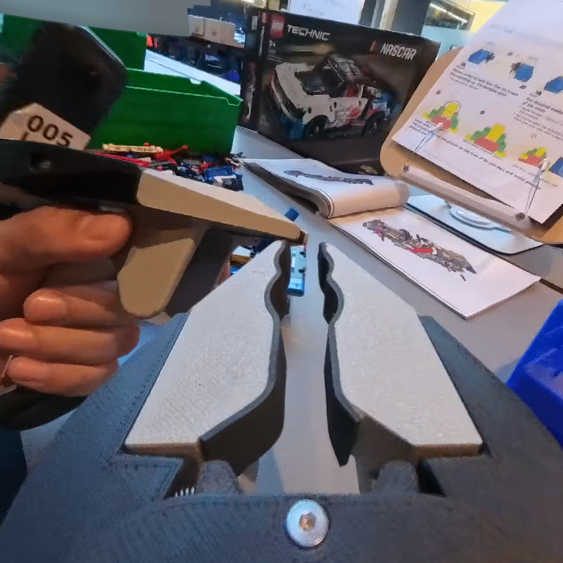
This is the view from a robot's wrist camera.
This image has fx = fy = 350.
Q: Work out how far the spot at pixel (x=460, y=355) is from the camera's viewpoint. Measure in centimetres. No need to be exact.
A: 8 cm
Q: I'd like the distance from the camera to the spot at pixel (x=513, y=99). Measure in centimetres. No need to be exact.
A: 51 cm
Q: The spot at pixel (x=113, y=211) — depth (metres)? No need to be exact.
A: 0.15 m
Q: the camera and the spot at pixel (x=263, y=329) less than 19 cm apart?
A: Yep
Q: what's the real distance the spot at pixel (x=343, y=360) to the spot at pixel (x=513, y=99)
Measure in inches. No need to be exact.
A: 24 in
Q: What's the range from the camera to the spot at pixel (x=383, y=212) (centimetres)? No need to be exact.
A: 59 cm
